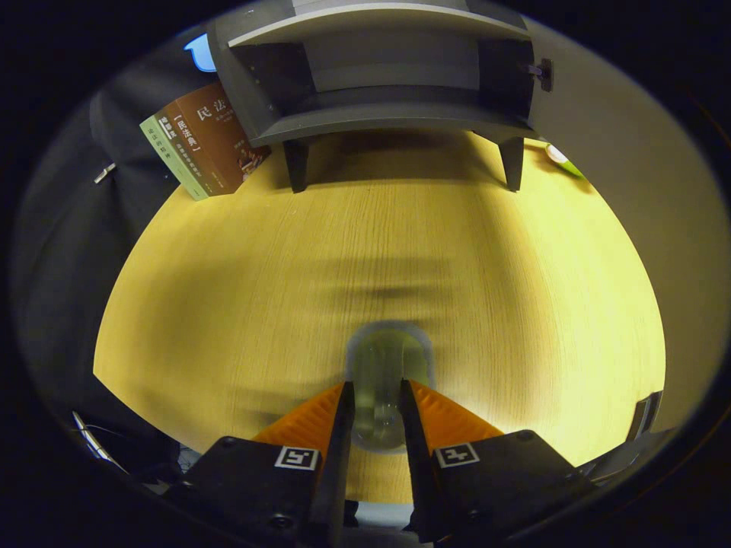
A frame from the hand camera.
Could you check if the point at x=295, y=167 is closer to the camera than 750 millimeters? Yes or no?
Yes.
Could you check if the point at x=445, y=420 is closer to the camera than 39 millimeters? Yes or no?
No.
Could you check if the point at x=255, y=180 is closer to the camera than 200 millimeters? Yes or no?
No.
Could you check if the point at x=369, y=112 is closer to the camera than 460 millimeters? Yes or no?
Yes.
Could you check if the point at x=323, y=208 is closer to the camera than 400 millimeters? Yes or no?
Yes.
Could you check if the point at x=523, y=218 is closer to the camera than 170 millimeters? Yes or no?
No.
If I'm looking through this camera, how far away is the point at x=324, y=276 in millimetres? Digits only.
250
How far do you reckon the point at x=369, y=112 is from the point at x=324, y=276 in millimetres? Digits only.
219
